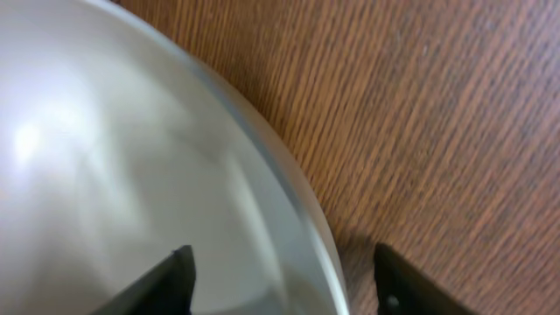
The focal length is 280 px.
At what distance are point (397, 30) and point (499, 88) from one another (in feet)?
0.110

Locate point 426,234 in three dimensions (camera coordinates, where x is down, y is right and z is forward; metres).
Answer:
(0.027, 0.051, 0.097)

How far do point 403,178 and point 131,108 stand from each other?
0.355 feet

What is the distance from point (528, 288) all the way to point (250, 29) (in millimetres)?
127

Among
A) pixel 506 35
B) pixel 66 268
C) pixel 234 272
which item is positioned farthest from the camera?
pixel 66 268

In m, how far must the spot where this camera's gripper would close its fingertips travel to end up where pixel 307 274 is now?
0.018

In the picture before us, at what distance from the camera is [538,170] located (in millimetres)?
82

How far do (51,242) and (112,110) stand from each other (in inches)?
3.49

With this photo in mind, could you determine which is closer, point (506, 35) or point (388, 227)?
point (506, 35)

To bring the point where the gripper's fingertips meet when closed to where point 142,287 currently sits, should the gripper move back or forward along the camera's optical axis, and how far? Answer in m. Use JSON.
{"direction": "back", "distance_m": 0.027}

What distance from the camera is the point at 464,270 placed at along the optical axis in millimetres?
95

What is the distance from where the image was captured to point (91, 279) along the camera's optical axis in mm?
152

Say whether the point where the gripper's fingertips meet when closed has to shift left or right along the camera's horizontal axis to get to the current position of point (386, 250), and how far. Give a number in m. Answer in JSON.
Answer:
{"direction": "right", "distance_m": 0.034}

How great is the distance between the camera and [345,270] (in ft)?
0.367

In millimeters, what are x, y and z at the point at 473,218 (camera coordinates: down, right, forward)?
(20, 63, 91)

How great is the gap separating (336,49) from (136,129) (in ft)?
0.282

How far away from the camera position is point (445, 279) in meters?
0.098

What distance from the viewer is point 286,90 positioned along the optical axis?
0.104 metres

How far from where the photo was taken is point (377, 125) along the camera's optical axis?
0.312 feet

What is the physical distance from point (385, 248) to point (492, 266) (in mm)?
36

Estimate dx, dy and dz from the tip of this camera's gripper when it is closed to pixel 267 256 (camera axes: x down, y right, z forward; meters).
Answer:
(0.005, -0.004, 0.018)

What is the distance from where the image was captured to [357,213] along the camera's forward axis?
105 mm

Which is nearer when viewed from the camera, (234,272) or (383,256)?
(383,256)

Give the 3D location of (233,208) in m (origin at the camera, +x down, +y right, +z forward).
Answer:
(0.021, -0.018, 0.112)

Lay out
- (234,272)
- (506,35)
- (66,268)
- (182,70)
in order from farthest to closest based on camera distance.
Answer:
(66,268), (234,272), (182,70), (506,35)

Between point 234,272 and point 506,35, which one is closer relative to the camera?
point 506,35

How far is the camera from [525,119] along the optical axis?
0.264 feet
